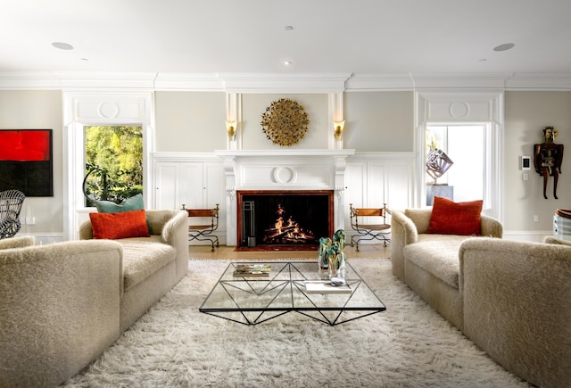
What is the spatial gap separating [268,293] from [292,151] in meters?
2.87

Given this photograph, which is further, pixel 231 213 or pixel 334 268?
pixel 231 213

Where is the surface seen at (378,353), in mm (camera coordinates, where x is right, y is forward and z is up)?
(510, 1743, -874)

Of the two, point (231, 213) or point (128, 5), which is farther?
point (231, 213)

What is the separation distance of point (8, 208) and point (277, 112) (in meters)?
3.86

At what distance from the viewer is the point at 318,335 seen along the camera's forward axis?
194 centimetres

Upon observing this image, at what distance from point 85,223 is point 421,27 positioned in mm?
3934

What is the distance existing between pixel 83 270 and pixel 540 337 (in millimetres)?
2148

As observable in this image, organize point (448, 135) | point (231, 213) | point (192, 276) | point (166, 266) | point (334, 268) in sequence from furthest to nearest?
point (448, 135), point (231, 213), point (192, 276), point (166, 266), point (334, 268)

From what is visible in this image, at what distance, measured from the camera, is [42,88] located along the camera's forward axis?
4.79 meters

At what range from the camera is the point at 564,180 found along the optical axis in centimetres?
489

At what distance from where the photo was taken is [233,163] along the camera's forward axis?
4.64m

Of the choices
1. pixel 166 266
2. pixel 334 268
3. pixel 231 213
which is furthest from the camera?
pixel 231 213

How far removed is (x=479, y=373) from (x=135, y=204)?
3.09 metres

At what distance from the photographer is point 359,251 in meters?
4.41

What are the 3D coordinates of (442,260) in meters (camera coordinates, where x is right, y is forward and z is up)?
(1.10, 2.23, -0.46)

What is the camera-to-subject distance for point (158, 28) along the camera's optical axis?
11.1 feet

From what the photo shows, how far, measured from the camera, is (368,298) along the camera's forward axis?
1916 millimetres

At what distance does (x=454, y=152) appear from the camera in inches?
224

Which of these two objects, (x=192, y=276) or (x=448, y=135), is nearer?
(x=192, y=276)

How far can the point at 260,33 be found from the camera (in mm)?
3504

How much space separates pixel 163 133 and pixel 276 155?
179 cm

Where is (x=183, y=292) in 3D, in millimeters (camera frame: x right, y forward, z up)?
(-876, 2732, -842)
